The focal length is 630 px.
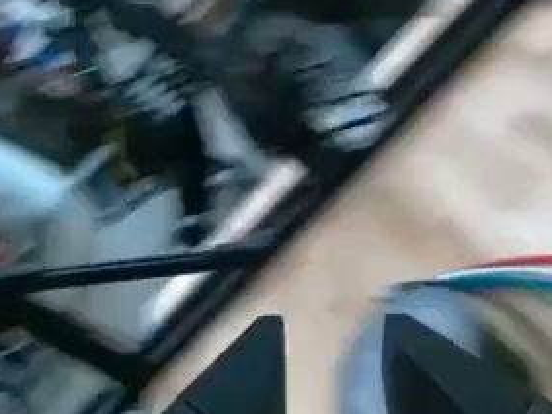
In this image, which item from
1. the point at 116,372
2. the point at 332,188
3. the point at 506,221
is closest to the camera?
the point at 506,221

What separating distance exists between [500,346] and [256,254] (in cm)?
39.5

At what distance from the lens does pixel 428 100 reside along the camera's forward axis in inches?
27.15

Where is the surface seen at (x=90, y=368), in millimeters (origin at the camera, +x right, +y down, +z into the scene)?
(-226, 196, 760)

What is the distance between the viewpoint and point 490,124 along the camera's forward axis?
58.2 cm

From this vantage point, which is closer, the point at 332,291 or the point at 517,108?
the point at 517,108

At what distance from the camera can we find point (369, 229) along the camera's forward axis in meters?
0.629

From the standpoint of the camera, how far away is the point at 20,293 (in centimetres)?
70.5

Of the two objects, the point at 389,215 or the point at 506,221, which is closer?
the point at 506,221

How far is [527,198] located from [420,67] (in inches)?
10.56

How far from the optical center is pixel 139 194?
2.861m

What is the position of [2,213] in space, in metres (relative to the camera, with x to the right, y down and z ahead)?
(-1.794, 0.046, 4.133)

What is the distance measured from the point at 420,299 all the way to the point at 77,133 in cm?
262.8

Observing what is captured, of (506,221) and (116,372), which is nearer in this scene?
(506,221)

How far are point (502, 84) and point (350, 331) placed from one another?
0.908 ft

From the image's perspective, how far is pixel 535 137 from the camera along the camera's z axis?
524mm

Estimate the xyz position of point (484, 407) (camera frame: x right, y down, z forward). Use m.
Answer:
(0.024, 0.023, 0.070)

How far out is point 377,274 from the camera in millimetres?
576

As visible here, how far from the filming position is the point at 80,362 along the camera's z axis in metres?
0.753

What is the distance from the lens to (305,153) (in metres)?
0.689

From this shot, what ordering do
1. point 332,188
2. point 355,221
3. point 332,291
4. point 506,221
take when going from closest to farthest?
point 506,221 → point 332,291 → point 355,221 → point 332,188

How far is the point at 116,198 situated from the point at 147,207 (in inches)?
6.14

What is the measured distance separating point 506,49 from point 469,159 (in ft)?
0.462
